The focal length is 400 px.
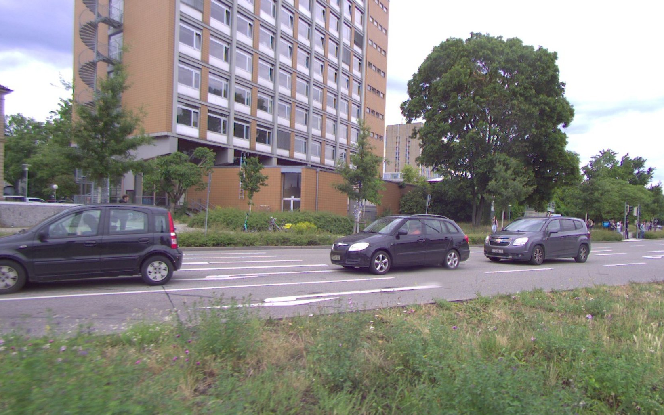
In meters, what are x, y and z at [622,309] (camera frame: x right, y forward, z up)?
(4.07, 5.51, -1.38)

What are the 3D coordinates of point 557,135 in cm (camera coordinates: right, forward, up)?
(1966, 3475, 603)

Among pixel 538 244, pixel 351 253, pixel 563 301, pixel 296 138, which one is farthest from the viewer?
pixel 296 138

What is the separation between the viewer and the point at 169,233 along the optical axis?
7.74 m

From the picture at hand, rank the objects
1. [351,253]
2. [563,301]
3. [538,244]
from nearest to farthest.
1. [563,301]
2. [351,253]
3. [538,244]

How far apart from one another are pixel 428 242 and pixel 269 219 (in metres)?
15.2

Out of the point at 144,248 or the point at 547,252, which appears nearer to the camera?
the point at 144,248

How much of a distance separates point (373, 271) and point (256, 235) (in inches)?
358

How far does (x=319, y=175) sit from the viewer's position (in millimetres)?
35269

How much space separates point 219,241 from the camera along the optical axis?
1683 centimetres

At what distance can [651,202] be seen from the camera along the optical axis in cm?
4408

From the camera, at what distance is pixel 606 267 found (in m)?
11.7

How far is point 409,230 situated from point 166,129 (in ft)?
103

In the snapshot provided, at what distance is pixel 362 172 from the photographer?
19.9 meters

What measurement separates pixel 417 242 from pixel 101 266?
284 inches

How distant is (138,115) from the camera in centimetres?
1603

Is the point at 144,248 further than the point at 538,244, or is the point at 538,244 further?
the point at 538,244

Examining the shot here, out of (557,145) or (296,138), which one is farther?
(296,138)

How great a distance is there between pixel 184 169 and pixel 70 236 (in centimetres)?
2694

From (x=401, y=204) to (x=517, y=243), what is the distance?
1320 inches

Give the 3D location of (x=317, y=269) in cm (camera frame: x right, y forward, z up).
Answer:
(-36, 983, -148)

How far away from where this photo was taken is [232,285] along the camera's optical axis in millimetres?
7294

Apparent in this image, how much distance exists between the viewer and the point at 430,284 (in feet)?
25.4
